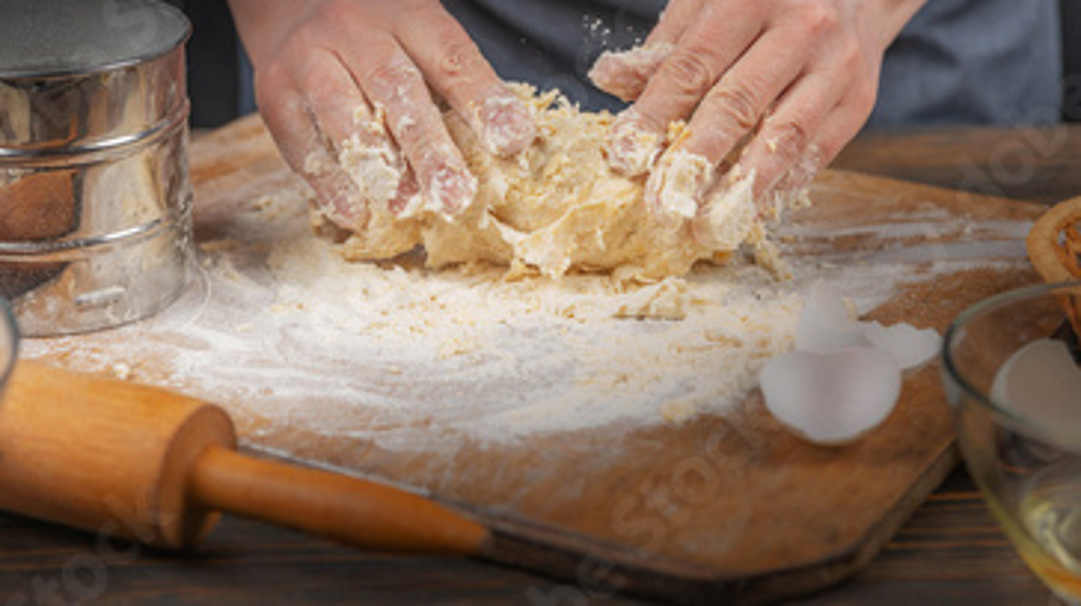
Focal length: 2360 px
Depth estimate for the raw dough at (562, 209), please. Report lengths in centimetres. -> 110.3 cm
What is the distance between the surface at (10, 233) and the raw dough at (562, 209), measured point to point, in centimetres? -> 25.4 cm
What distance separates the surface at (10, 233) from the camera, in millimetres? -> 1029 mm
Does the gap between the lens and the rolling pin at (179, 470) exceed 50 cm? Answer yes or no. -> yes
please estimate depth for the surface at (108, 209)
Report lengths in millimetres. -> 1041 mm
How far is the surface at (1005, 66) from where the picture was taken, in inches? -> 56.3 in
